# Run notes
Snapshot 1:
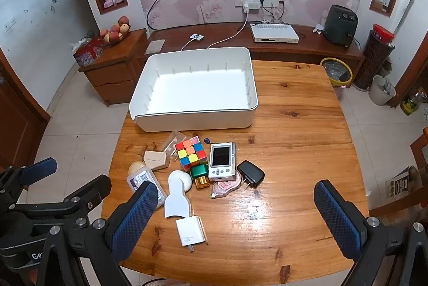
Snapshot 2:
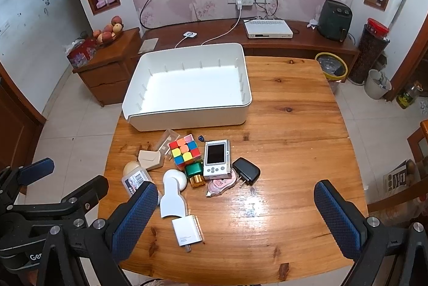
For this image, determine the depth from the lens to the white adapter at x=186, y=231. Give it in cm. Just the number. 30
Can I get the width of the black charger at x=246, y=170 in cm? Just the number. 4
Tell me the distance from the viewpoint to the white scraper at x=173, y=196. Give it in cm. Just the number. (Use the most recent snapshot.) 33
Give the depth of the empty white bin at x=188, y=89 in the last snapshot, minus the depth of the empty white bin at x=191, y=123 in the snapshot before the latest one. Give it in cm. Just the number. 9
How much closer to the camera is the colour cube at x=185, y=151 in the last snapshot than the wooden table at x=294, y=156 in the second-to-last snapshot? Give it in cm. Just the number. 6
